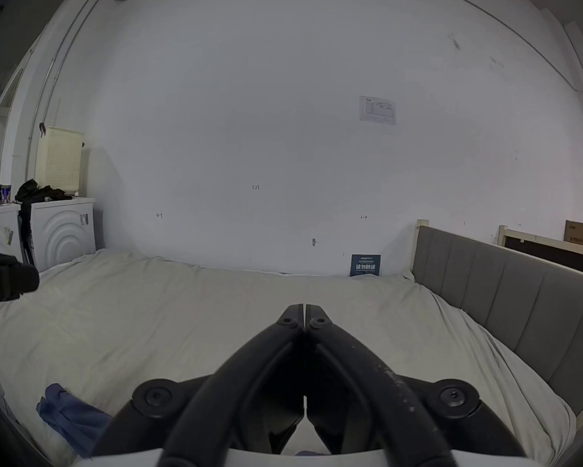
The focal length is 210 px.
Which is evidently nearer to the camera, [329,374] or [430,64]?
[329,374]

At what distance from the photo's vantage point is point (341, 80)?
3.302 ft

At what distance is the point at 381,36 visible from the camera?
3.008ft

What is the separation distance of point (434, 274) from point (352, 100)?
103.1cm

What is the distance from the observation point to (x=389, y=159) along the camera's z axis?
3.525ft

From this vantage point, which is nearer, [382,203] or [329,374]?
[329,374]

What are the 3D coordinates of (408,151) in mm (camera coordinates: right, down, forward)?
(683, -469, 1058)

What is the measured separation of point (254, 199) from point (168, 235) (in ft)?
2.007

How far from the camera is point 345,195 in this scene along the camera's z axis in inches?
44.28

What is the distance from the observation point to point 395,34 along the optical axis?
0.901 meters

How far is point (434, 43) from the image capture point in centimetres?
88.2

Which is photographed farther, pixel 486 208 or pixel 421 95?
pixel 486 208

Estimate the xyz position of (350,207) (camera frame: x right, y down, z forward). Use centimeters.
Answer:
(32.3, -13.8, 113.5)

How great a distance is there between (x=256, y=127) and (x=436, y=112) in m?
1.140

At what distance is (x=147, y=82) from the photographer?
1052 mm

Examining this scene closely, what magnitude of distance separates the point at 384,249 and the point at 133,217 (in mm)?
1641

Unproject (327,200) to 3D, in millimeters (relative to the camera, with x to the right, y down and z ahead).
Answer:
(193, -176, 1135)

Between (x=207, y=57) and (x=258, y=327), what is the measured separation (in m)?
1.549

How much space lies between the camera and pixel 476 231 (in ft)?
3.633

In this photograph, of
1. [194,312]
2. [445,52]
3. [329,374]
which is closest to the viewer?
[329,374]

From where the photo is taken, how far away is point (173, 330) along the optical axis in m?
0.557

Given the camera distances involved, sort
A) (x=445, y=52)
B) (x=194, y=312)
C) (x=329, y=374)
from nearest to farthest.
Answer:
(x=329, y=374)
(x=194, y=312)
(x=445, y=52)

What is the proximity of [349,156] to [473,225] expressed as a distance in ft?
3.277
